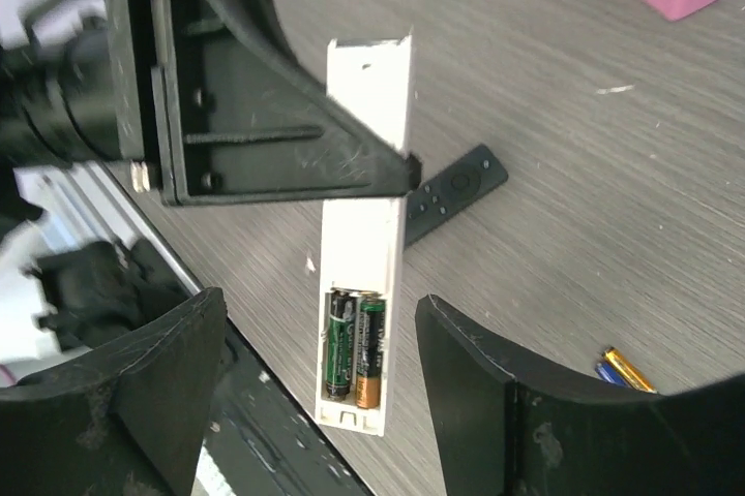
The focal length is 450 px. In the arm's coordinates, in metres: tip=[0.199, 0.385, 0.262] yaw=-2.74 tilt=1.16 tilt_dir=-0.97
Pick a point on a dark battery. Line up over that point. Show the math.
Dark battery: at (369, 351)
Going straight down, the gripper lands at: (347, 307)
Error right in the picture ≈ 0.006 m
Error up in the picture ≈ -0.017 m
Picture right, in the arm's axes = (cos(yaw), sin(yaw)) = (cos(-2.74), sin(-2.74)) = (-0.920, -0.391)
Picture up, in the arm's axes = (-sin(yaw), cos(yaw)) = (0.391, -0.920)
Move = error right × picture right + error up × picture up = 0.006 × (-0.920, -0.391) + (-0.017) × (0.391, -0.920) = (-0.012, 0.013) m
Target = tip + move = (0.199, 0.385) + (-0.012, 0.013) = (0.187, 0.398) m
Distance to move = √((-0.012)² + 0.013²) = 0.018 m
Lined up before moving (within 0.02 m)? 0.018 < 0.02, so yes
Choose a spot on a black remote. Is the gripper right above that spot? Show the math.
Black remote: at (473, 176)
Going straight down, the gripper lands at: (347, 307)
Error right in the picture ≈ 0.031 m
Error up in the picture ≈ 0.127 m
Picture right, in the arm's axes = (cos(yaw), sin(yaw)) = (cos(-2.74), sin(-2.74)) = (-0.920, -0.391)
Picture up, in the arm's axes = (-sin(yaw), cos(yaw)) = (0.391, -0.920)
Move = error right × picture right + error up × picture up = 0.031 × (-0.920, -0.391) + 0.127 × (0.391, -0.920) = (0.021, -0.129) m
Target = tip + move = (0.199, 0.385) + (0.021, -0.129) = (0.220, 0.256) m
Distance to move = √(0.021² + (-0.129)²) = 0.131 m
Lined up (within 0.02 m)? 0.131 ≥ 0.02, so no
